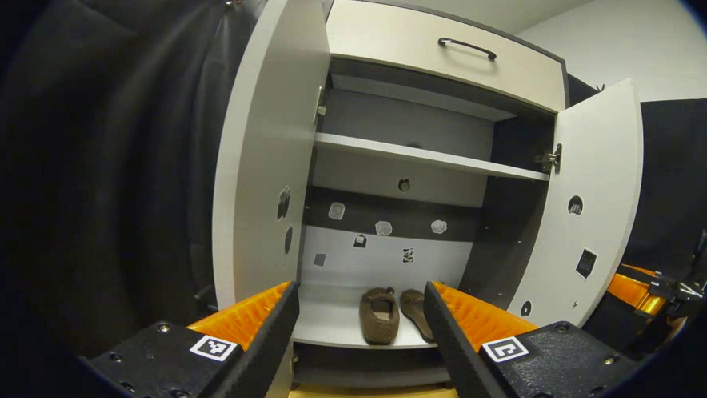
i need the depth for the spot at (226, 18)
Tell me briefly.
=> Roughly 484 mm from the viewpoint.
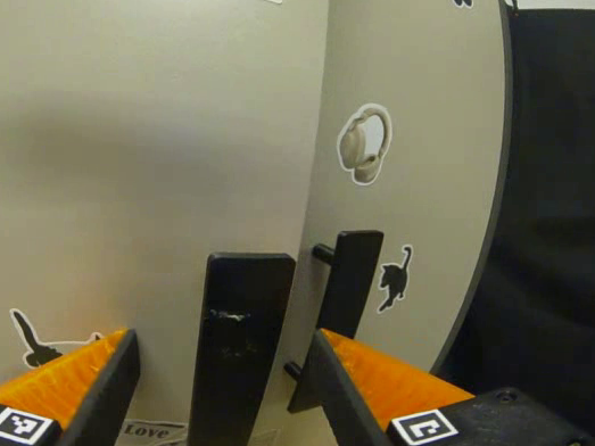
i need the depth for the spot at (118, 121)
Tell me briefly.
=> Roughly 105 mm from the viewpoint.
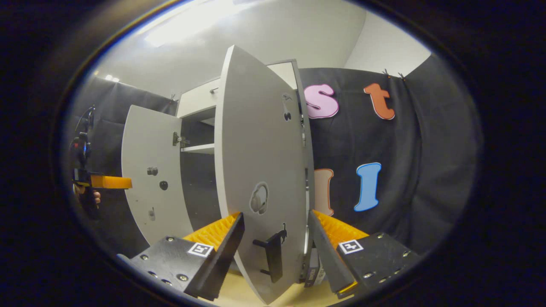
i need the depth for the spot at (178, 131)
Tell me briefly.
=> Roughly 472 mm from the viewpoint.
